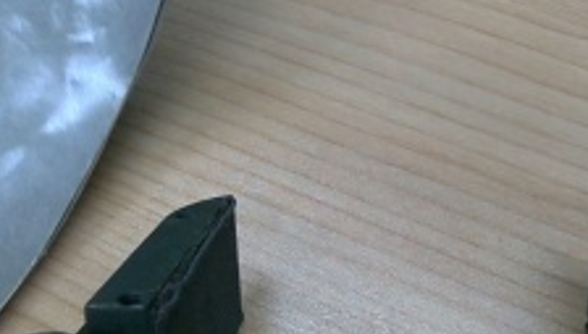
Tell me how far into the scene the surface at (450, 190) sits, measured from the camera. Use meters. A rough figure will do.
0.12 m
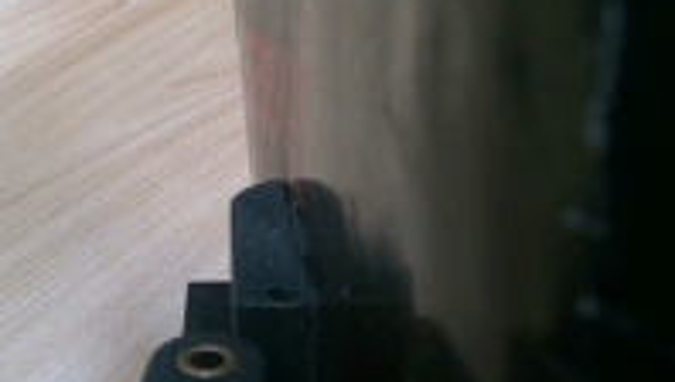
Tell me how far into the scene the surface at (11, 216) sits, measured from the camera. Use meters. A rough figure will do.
0.27 m
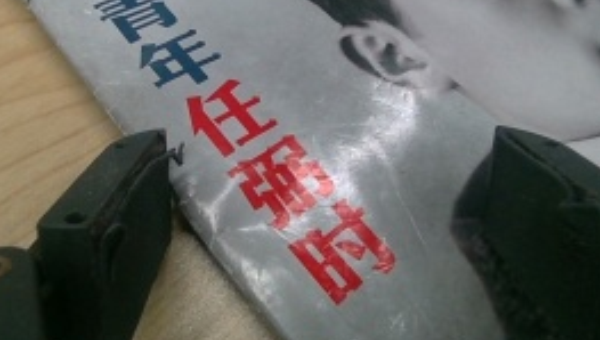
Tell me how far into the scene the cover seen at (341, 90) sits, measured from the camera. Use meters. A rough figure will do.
0.11 m
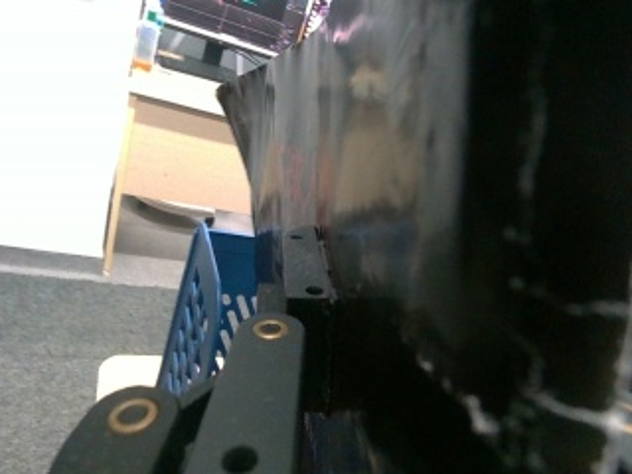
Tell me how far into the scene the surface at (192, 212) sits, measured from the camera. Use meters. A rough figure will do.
2.04 m
